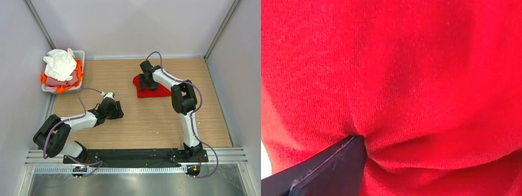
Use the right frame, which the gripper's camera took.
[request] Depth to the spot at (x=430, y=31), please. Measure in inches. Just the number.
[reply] 4.6
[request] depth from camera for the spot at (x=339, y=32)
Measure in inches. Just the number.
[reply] 4.8
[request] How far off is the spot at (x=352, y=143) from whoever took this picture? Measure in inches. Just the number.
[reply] 5.3
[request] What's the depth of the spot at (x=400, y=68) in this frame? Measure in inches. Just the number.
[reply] 4.8
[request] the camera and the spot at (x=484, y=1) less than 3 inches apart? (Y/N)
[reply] N.
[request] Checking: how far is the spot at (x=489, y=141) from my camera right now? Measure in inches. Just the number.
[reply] 5.1
